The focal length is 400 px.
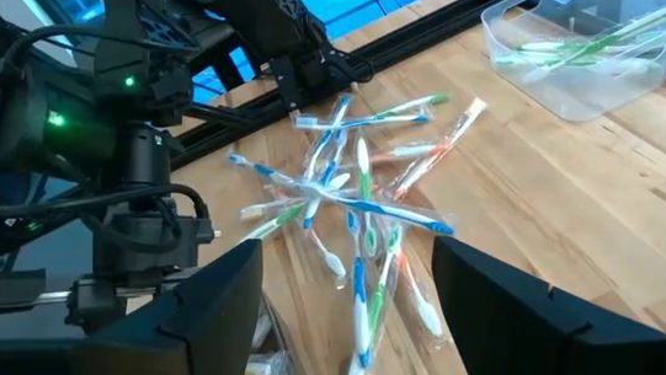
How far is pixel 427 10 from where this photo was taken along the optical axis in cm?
77.0

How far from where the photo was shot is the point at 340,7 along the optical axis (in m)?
3.083

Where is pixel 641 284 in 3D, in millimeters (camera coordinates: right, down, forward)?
(255, 80, 337)

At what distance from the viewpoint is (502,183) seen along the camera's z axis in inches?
17.66

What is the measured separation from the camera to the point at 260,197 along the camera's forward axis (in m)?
0.559

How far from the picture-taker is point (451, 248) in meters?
0.095

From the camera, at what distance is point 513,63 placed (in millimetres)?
555

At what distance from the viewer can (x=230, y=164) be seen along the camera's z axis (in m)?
0.639

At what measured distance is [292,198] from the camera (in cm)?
51.6

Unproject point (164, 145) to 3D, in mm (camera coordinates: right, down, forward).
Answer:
(-139, -35, 321)

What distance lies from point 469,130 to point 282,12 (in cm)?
30.6

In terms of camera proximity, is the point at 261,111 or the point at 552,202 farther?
the point at 261,111

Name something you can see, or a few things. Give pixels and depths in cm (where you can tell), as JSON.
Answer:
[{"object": "clear bin", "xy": [586, 53]}, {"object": "toothbrushes", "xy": [361, 202], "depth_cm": 46.0}, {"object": "table", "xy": [605, 196], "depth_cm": 40.0}]

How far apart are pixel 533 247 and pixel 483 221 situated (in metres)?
0.055

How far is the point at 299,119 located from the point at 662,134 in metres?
0.429

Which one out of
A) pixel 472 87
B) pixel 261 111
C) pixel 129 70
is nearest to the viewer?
pixel 129 70

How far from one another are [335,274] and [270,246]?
0.105 metres

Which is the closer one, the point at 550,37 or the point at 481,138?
the point at 481,138
